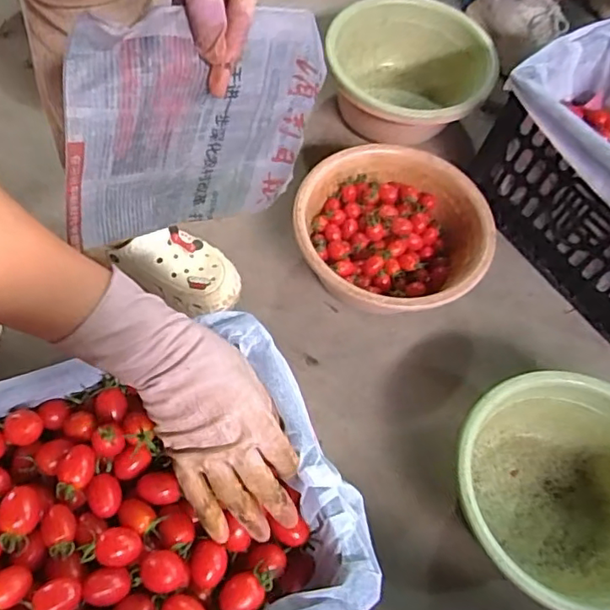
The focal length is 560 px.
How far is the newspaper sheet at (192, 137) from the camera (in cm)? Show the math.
Edges: (64, 74), (327, 74)
True size ≈ 21.7 cm
Size in the image = 327 - 64 = 263 px
Distance from the camera = focal length × true size / size in the image = 560 × 21.7 / 263 = 46.2 cm
